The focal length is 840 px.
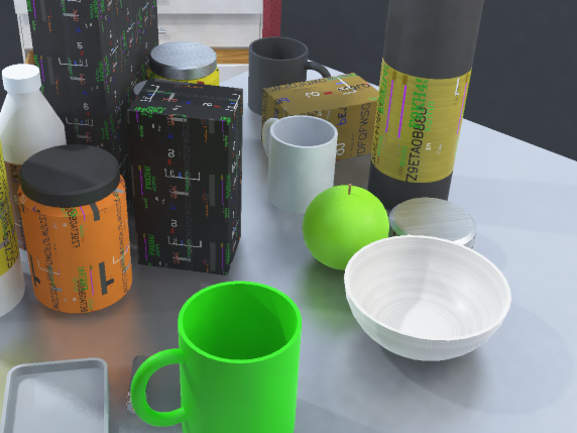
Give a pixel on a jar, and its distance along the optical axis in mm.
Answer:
(76, 227), 667 mm

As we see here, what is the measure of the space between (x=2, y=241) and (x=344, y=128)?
1.334ft

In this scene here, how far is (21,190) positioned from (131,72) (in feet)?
0.634

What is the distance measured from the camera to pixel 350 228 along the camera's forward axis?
74.3cm

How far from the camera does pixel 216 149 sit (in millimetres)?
701

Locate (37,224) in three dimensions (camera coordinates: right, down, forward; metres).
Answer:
(-0.200, 0.006, 0.669)

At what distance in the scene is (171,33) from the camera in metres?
2.584

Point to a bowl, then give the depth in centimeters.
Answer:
(426, 296), 75.0 centimeters

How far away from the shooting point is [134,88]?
31.01 inches

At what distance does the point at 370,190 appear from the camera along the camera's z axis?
89.5 cm

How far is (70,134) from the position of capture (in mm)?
766

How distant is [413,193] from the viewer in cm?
85.9

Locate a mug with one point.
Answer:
(276, 69)

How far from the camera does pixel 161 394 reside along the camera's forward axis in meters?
0.650

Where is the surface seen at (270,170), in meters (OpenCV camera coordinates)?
(-0.018, -0.048, 0.863)

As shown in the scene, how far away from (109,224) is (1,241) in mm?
89
